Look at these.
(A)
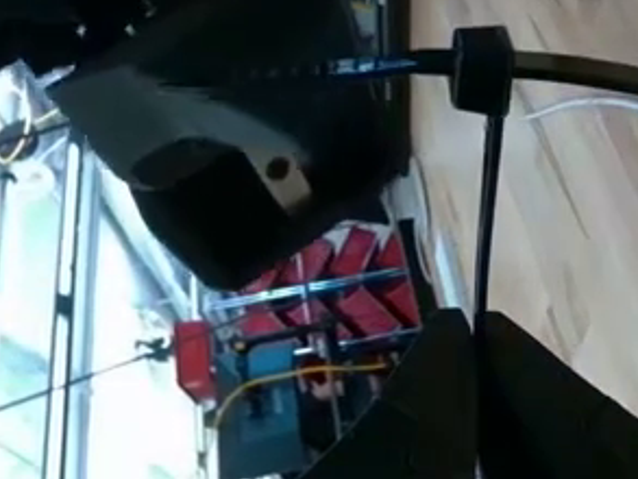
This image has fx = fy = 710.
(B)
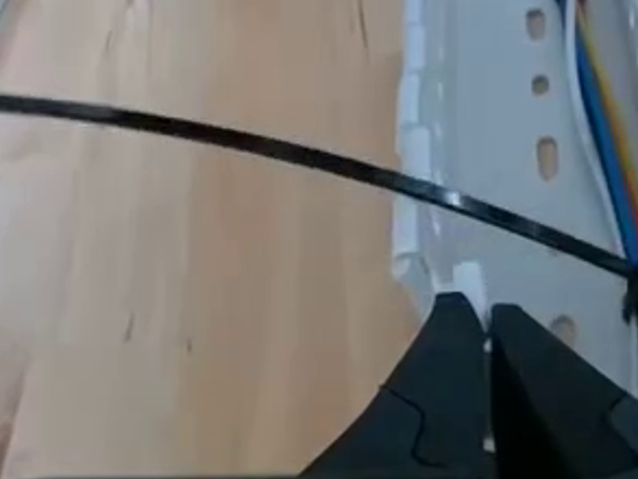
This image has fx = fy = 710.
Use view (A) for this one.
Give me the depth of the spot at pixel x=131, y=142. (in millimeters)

145mm

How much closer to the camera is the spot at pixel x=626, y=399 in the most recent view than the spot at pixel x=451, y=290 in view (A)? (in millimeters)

492mm

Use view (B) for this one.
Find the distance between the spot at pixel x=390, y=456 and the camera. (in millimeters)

62mm

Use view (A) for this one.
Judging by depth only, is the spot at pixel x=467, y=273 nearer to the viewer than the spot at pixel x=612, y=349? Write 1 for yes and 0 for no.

0

